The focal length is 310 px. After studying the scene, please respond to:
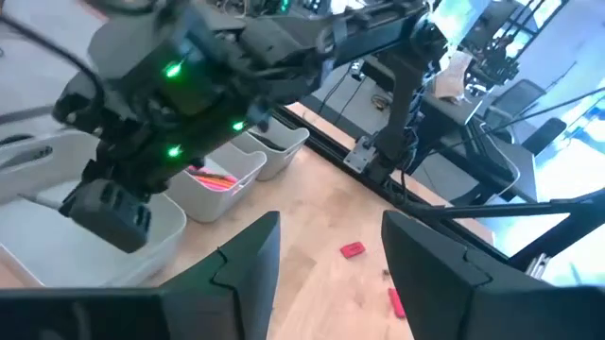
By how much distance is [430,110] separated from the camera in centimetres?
103.0

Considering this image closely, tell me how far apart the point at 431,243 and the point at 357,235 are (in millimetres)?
519

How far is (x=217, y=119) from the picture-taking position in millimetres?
254

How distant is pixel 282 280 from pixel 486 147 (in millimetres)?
916

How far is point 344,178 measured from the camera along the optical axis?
71.2 cm

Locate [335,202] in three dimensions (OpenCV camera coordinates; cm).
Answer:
(6.2, 6.1, 62.9)

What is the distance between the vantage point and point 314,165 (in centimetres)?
69.5

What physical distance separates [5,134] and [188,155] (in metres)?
1.687

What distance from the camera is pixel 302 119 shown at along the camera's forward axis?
79.6 cm

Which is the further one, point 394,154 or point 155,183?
point 394,154

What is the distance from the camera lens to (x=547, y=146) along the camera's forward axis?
6.982 feet

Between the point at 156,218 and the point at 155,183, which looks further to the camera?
the point at 156,218

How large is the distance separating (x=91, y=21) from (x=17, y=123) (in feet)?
4.600

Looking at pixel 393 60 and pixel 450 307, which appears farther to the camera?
pixel 393 60

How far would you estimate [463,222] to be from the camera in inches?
30.50

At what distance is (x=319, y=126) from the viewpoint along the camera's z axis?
834 mm

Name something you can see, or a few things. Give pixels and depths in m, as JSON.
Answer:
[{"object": "small red block eraser", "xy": [351, 249], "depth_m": 0.543}]

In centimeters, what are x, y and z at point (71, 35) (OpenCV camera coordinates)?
(-165.6, -97.6, 214.6)
